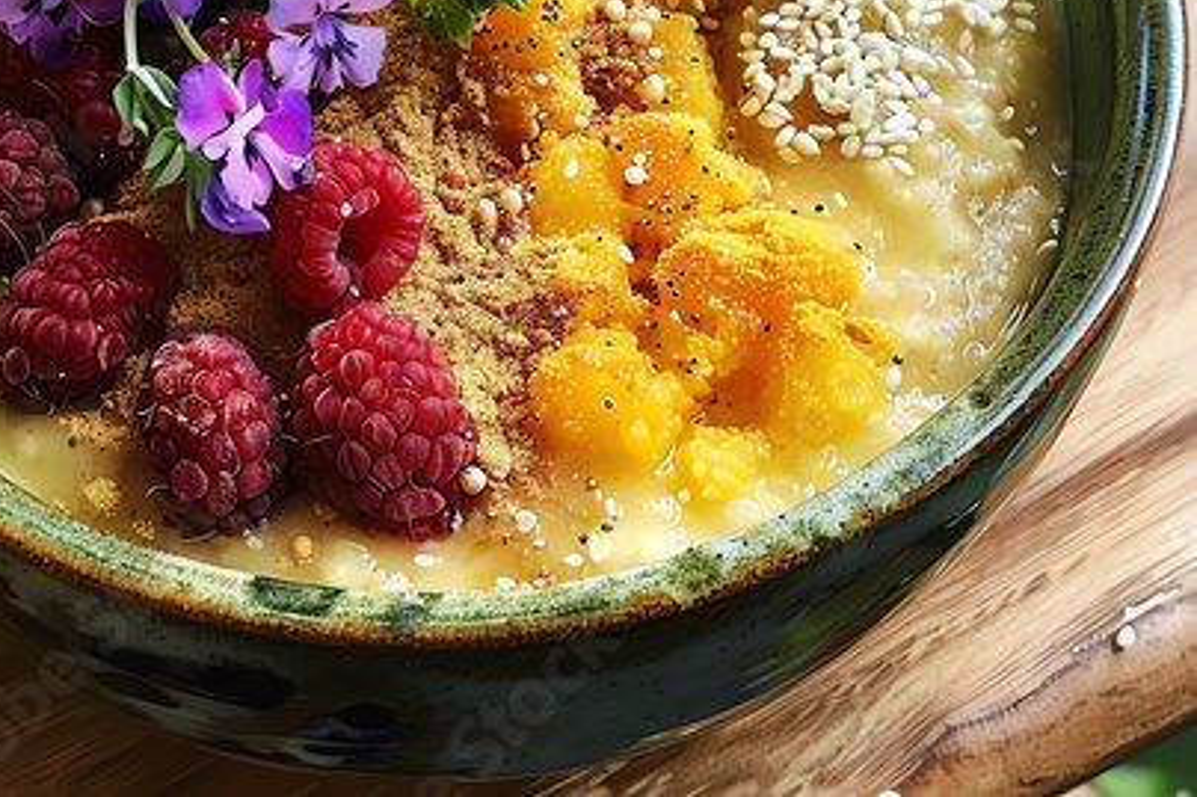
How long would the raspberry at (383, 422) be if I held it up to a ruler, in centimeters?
Probably 2.4 centimetres.
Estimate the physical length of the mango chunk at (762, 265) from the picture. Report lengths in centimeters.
Maybe 2.1 centimetres.
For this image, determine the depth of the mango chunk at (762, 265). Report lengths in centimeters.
It's roughly 28.6 centimetres from the lens.
